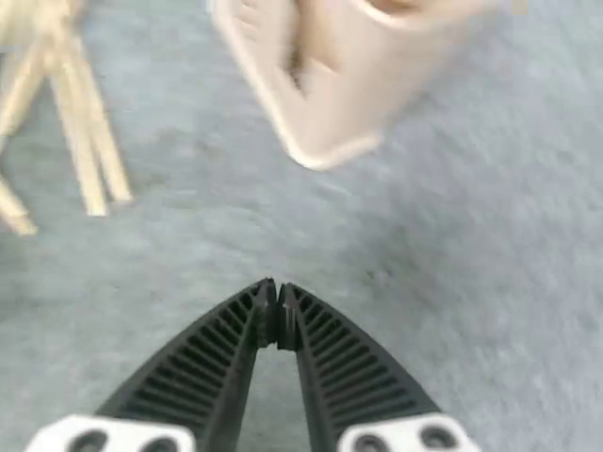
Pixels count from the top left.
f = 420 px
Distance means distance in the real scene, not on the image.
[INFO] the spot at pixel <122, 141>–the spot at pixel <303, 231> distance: 12.8 cm
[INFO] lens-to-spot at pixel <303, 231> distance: 28.2 cm
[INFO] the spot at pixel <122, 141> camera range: 26.9 cm
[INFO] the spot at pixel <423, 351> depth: 28.4 cm
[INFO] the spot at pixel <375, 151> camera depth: 30.0 cm
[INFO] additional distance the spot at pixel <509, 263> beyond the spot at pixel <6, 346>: 6.6 cm
